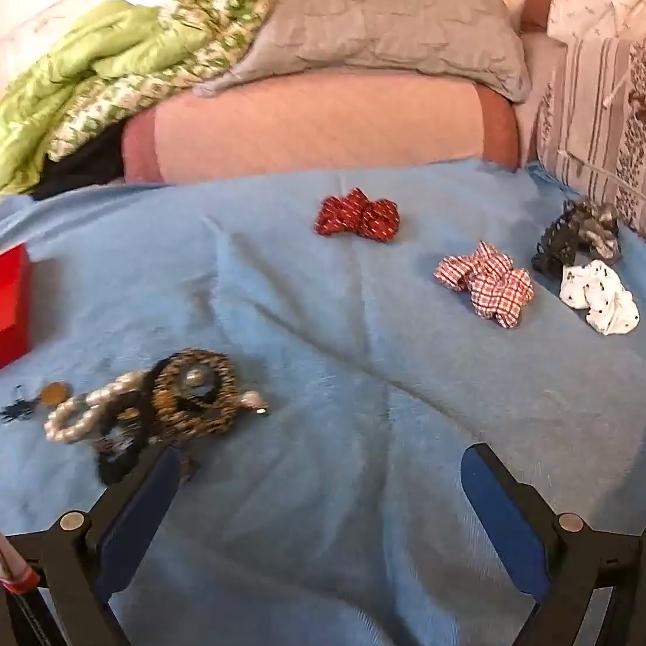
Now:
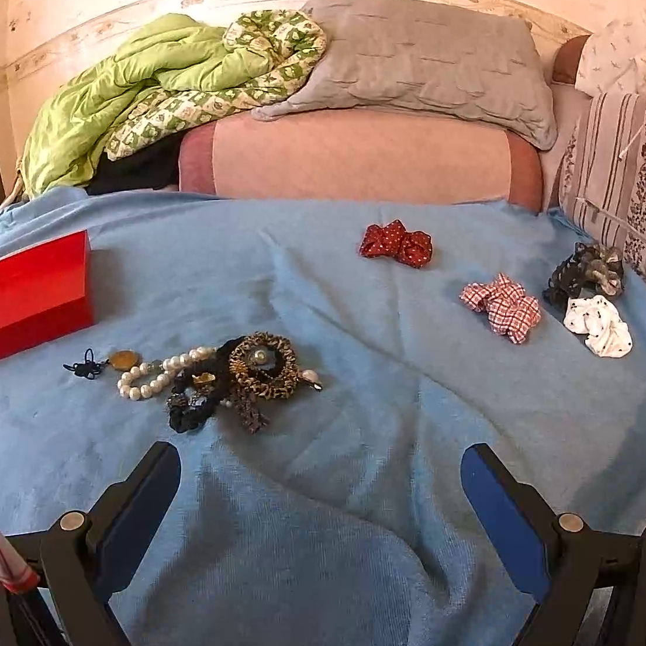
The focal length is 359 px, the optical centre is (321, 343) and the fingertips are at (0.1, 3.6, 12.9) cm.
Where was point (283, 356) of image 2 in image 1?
[220, 377]
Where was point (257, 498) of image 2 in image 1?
[192, 573]
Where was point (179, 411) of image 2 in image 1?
[104, 459]
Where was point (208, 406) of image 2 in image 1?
[134, 452]
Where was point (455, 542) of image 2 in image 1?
[436, 618]
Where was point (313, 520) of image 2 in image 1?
[260, 601]
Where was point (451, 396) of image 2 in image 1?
[429, 411]
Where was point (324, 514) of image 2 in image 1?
[273, 592]
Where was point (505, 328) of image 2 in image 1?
[492, 311]
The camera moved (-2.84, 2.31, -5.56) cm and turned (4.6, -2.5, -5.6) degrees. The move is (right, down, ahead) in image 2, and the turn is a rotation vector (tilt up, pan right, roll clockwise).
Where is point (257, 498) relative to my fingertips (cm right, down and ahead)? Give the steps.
Same point in image 1: (192, 573)
Lens distortion: too large to triangulate
Estimated depth: about 18.0 cm
Right of the camera: about -3.5 cm
Down from the camera: about 8.4 cm
Offset = (right, down, depth) - fingertips = (-3.5, 8.4, 18.0) - (0.1, 3.6, 12.9) = (-3.6, 4.8, 5.1) cm
Between the fingers? no
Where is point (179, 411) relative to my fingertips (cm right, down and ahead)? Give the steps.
Same point in image 1: (104, 459)
Lens distortion: too large to triangulate
Estimated depth: about 23.2 cm
Right of the camera: about -9.9 cm
Down from the camera: about 4.8 cm
Offset = (right, down, depth) - fingertips = (-9.9, 4.8, 23.2) - (0.1, 3.6, 12.9) = (-10.0, 1.2, 10.3) cm
Between the fingers? no
